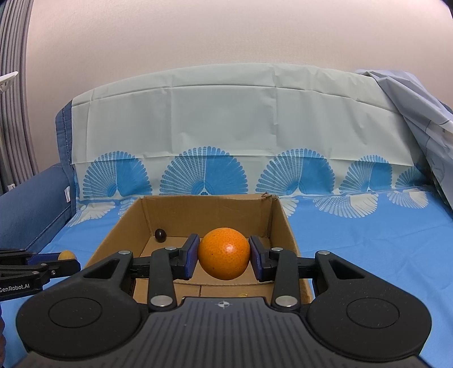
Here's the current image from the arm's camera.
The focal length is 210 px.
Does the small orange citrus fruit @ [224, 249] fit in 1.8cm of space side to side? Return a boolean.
False
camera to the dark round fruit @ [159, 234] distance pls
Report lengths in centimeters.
Approx. 43.8cm
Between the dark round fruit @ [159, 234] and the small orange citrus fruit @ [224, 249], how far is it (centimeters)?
Approx. 35.8cm
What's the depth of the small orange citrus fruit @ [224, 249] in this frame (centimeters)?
Approx. 11.6cm
